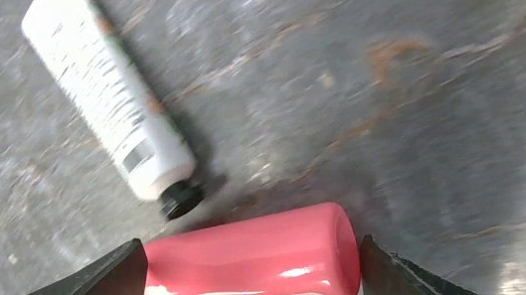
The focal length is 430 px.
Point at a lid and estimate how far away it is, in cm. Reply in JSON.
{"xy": [180, 197], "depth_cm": 15.8}
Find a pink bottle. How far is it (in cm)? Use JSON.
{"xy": [268, 263], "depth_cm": 13.4}
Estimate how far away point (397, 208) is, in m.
0.146
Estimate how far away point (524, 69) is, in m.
0.124
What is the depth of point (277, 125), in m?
0.156
